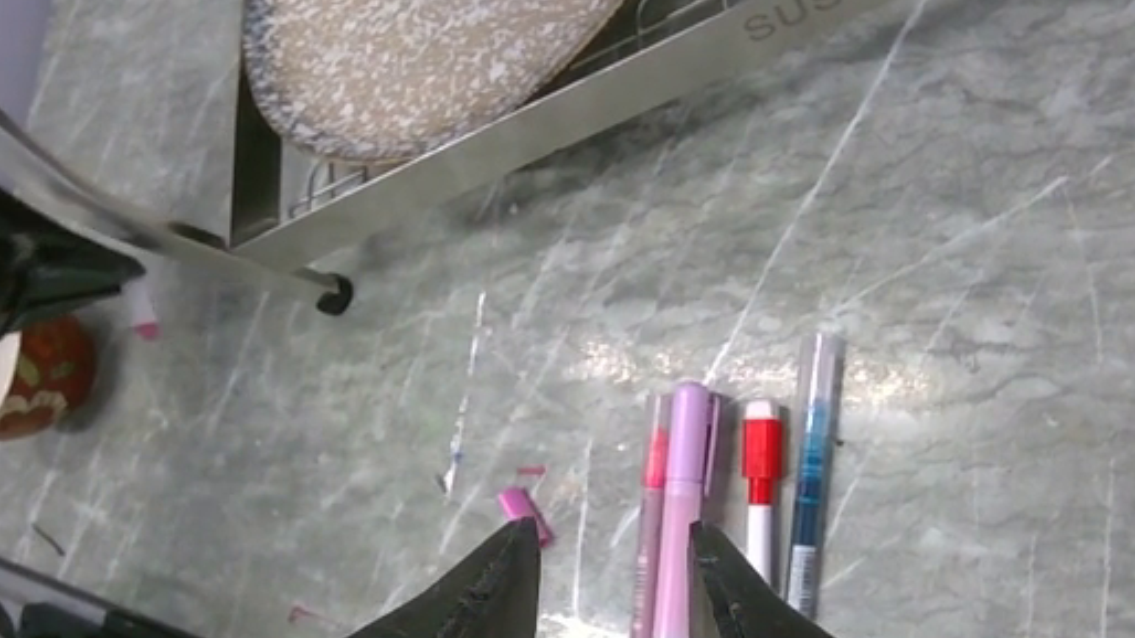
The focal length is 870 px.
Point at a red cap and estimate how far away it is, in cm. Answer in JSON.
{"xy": [762, 447], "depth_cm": 33.6}
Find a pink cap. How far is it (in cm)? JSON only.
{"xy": [522, 497], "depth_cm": 39.9}
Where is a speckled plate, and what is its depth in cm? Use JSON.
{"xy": [398, 27], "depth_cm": 41.4}
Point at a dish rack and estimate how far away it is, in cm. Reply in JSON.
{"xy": [674, 34], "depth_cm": 31.2}
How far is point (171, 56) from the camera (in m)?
0.60
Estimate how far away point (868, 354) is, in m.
0.33
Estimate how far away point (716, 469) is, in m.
0.36
